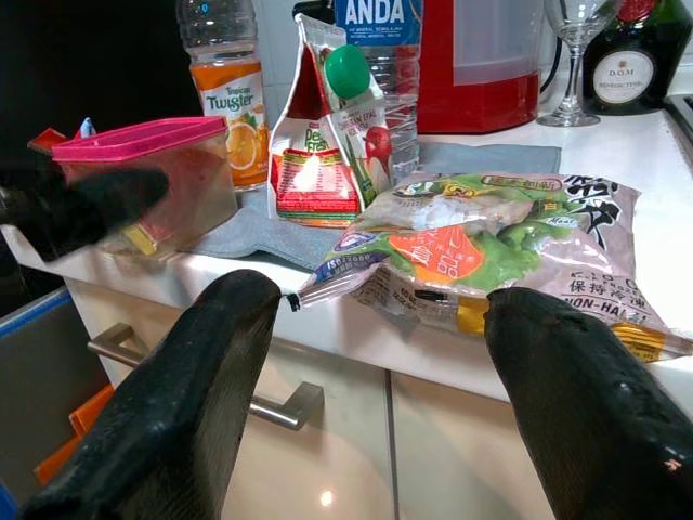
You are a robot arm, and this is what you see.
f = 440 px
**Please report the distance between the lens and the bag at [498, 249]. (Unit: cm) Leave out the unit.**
16.1

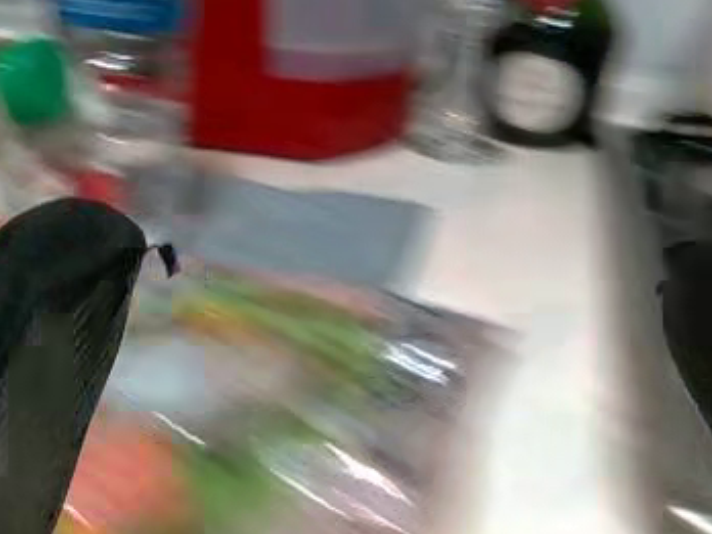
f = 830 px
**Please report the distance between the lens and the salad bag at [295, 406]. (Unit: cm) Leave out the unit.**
20.6

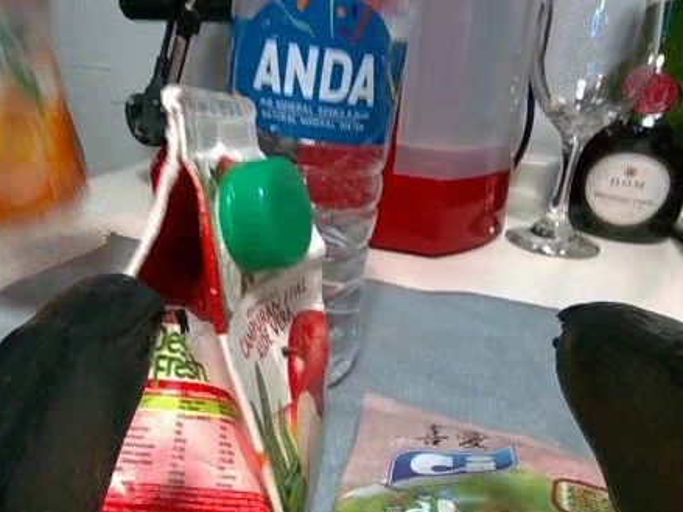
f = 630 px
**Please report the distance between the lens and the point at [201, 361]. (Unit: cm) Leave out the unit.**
15.5

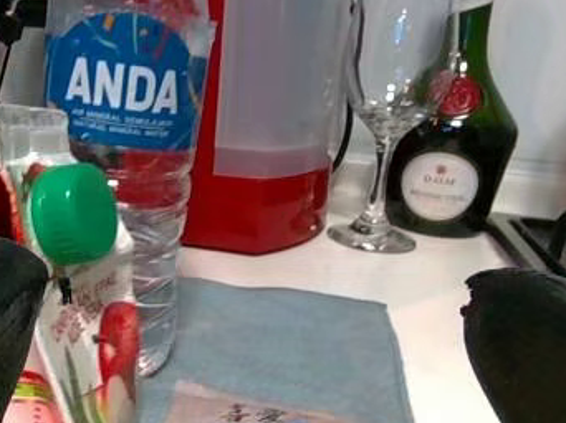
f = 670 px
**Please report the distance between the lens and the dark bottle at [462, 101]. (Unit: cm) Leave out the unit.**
51.3

